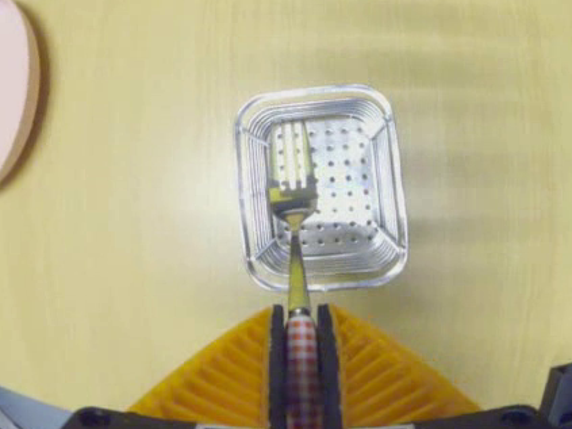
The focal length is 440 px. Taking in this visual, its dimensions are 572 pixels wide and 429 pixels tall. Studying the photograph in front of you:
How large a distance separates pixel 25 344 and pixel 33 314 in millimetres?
43

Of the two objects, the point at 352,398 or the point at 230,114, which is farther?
the point at 230,114

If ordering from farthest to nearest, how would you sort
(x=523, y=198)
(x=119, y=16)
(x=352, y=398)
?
(x=119, y=16), (x=523, y=198), (x=352, y=398)

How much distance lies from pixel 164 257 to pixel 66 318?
0.389 feet

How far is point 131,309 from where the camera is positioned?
0.320 m

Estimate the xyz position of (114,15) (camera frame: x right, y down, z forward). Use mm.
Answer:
(-147, -179, 305)

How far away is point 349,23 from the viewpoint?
287 millimetres

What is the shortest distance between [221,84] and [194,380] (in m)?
0.252

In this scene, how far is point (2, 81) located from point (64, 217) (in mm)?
151

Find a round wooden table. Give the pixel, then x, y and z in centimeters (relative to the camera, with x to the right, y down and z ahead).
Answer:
[195,31], at (-7.2, -15.6, 30.0)

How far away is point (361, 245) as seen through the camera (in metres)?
0.288

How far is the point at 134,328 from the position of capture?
321 mm

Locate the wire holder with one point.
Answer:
(322, 186)

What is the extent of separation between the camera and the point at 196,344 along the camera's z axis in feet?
1.038

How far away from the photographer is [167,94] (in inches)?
12.02

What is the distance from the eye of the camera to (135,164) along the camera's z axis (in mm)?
312

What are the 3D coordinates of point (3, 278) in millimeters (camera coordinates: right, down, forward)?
(-255, 83, 333)

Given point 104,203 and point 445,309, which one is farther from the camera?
point 104,203

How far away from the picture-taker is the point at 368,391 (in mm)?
100
